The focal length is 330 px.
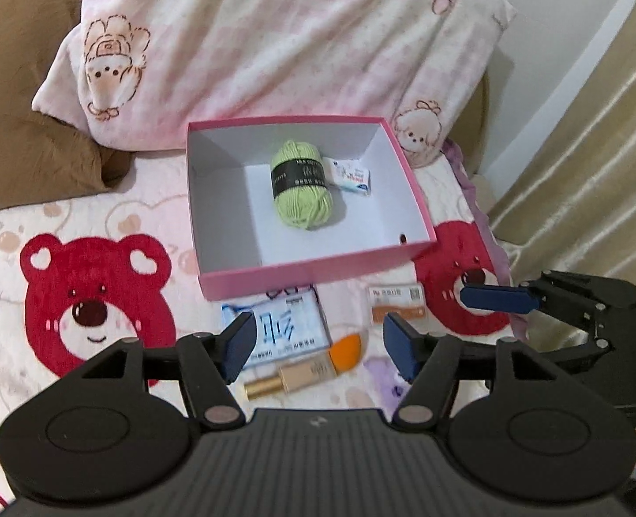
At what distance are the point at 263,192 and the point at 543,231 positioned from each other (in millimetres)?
702

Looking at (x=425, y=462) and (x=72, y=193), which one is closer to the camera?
(x=425, y=462)

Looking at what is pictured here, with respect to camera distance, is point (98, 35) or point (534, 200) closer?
point (98, 35)

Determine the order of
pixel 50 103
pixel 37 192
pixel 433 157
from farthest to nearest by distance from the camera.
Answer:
pixel 433 157 > pixel 37 192 > pixel 50 103

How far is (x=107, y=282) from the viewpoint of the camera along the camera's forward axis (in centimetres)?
36.1

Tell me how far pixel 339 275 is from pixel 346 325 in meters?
0.07

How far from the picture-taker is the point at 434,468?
4.7cm

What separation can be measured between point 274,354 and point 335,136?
31.1 centimetres

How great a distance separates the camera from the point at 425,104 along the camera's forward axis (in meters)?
0.46

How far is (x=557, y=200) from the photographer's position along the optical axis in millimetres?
633

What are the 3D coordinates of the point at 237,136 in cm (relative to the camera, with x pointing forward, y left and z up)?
(40.6, 10.6, 16.0)

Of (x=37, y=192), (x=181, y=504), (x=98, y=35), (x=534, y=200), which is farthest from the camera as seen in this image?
(x=534, y=200)

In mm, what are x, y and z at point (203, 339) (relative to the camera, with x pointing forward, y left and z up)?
(98, 36, -26)

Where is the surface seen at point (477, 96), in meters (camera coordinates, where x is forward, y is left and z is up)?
(0.626, -0.368, 0.366)

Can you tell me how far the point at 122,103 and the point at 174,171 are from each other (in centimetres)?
13.8

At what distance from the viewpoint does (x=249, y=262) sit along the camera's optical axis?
1.399 ft

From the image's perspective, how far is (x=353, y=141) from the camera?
1.573ft

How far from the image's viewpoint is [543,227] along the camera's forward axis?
2.309 ft

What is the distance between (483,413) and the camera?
58 mm

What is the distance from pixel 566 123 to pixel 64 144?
0.94m

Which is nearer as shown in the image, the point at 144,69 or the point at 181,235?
the point at 144,69

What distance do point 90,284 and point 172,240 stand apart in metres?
0.13

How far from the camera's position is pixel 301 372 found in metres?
0.37
